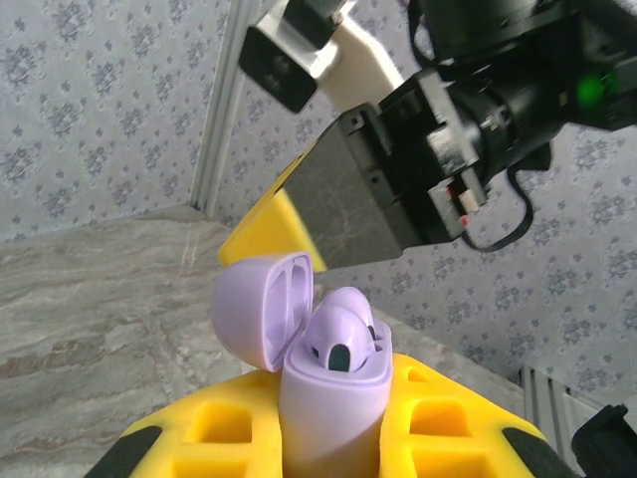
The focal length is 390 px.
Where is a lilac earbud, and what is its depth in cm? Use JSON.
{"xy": [336, 338], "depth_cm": 6.9}
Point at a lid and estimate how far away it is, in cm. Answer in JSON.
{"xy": [262, 296], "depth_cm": 6.7}
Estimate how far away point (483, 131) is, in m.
0.186
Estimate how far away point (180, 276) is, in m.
0.590
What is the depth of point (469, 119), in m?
0.186
